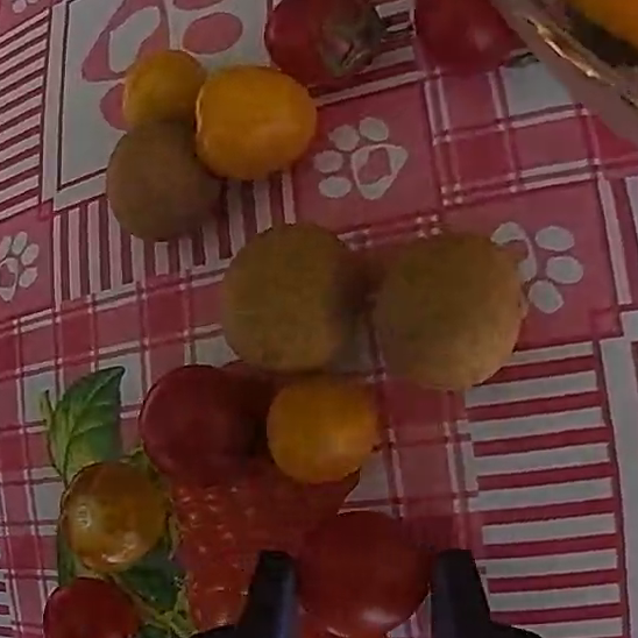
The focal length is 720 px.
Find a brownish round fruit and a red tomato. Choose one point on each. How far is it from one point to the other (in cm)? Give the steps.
Brownish round fruit: at (291, 285), depth ≈ 12.0 cm
Red tomato: at (90, 616), depth ≈ 14.1 cm
Gap in the image plane ≈ 8.0 cm
Depth gap = 14.1 − 12.0 = 2.1 cm
Total distance = √(gap in the image plane² + depth gap²) = √(8.0² + 2.1²) = 8.3 cm
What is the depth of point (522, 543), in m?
0.12
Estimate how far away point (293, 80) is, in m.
0.13
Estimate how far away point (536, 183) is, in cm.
12.6
